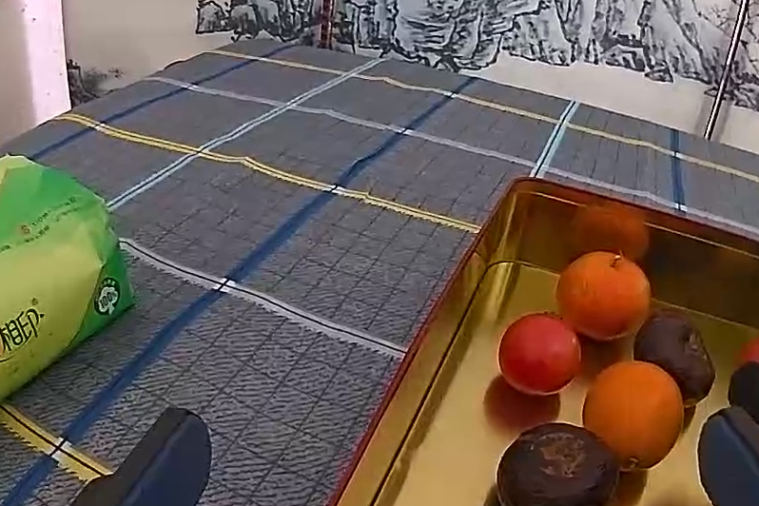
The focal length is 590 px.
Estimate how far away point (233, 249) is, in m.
0.27
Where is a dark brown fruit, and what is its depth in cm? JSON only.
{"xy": [668, 342], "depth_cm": 21.3}
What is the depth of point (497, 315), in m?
0.26
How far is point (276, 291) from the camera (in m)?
0.25
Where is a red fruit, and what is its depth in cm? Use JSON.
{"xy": [541, 351], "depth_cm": 20.6}
